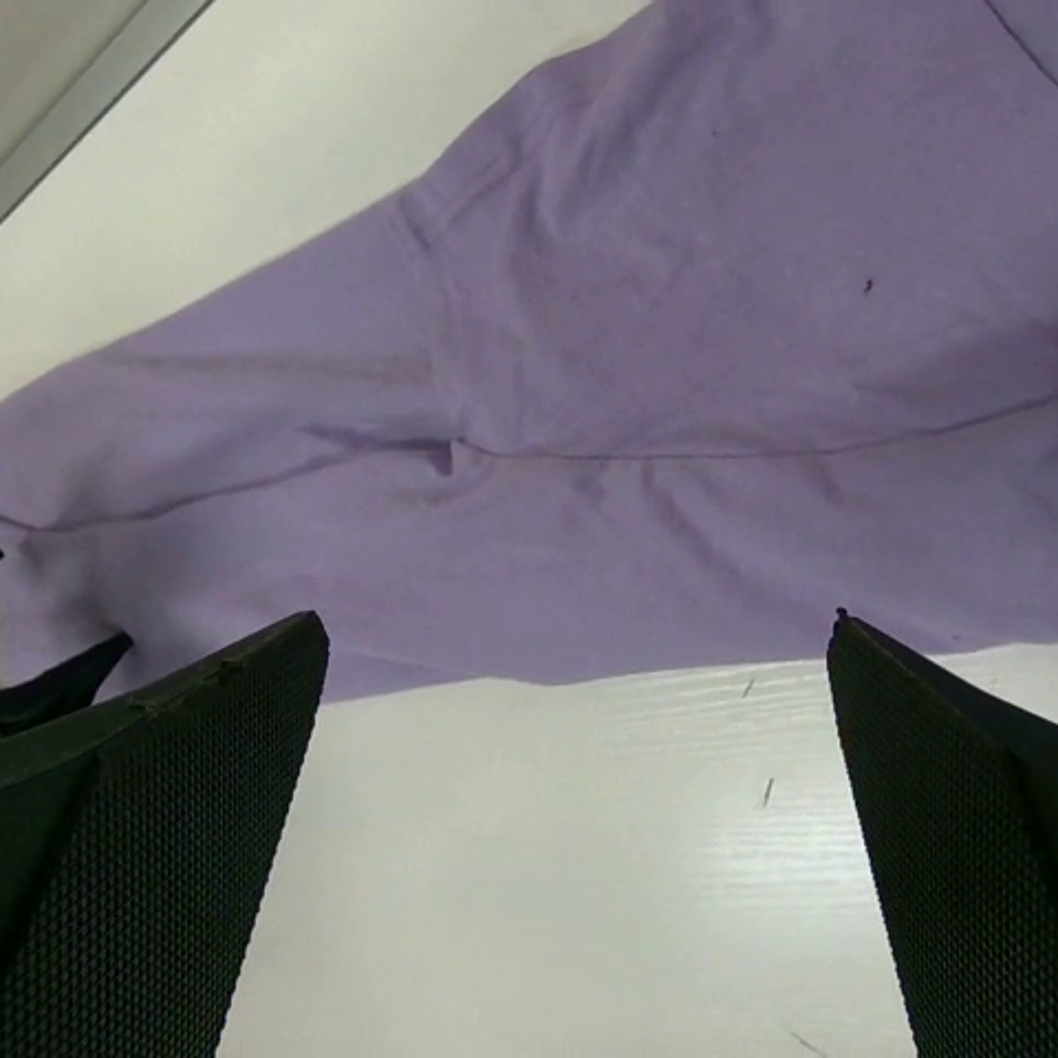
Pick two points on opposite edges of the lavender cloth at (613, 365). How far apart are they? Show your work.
Actual size ≈ 20.4 cm
Opposite edges: (595, 46), (631, 671)
Size in the image = √((631 - 595)² + (671 - 46)²) = 626 px
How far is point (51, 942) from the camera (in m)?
0.078
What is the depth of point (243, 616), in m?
0.409
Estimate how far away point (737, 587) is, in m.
0.276
